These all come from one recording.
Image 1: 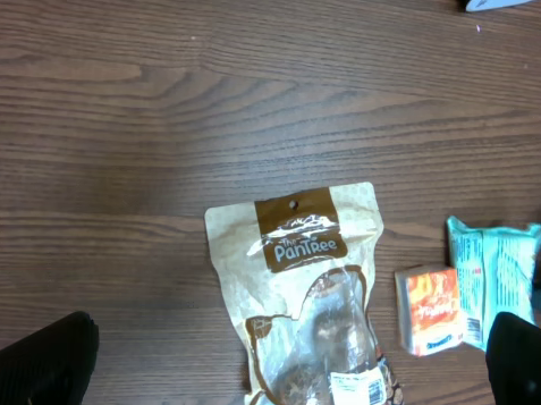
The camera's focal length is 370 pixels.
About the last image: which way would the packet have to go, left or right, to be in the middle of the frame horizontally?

Left.

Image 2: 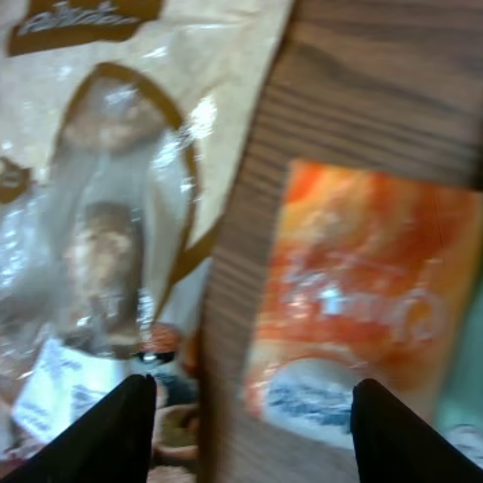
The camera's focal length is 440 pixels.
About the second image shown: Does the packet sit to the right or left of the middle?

Right.

